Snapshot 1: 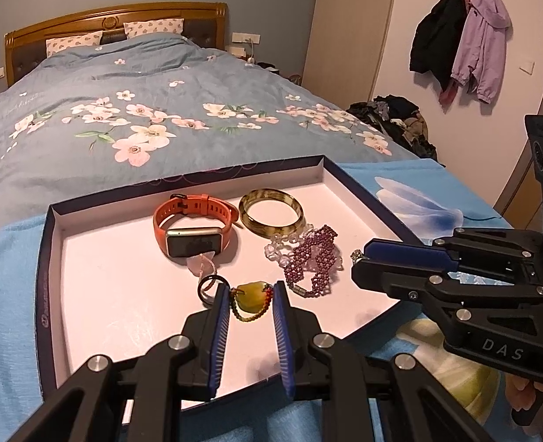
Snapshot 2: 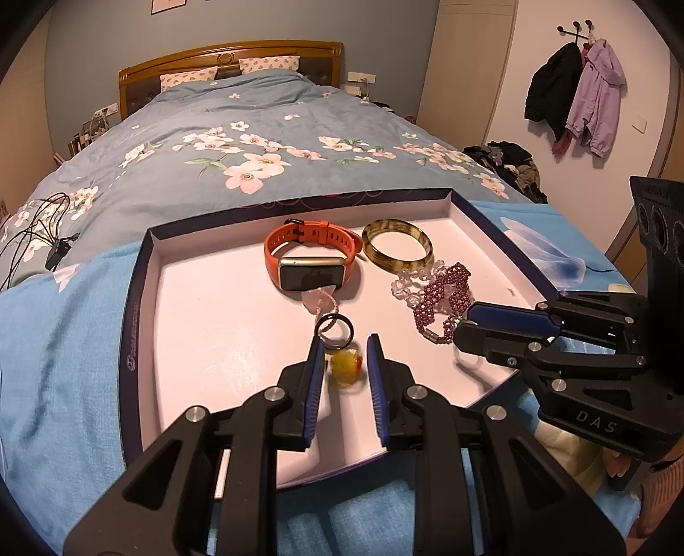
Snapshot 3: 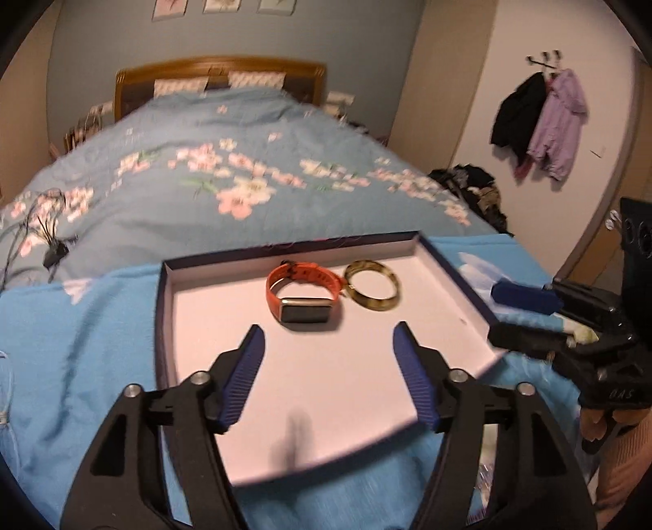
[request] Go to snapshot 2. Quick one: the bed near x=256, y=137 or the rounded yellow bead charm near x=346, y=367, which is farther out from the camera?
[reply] the bed
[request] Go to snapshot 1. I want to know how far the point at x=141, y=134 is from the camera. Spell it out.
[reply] eighteen inches
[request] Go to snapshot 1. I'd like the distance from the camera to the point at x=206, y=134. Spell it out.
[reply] twenty-one inches
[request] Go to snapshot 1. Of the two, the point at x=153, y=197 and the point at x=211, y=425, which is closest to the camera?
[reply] the point at x=211, y=425
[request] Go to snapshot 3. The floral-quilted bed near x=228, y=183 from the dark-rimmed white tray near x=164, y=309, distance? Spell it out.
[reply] fourteen inches
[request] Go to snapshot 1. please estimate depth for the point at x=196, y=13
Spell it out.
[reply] sixty-one inches
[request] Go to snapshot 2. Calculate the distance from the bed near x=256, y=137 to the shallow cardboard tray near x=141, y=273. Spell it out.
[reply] twenty-four inches
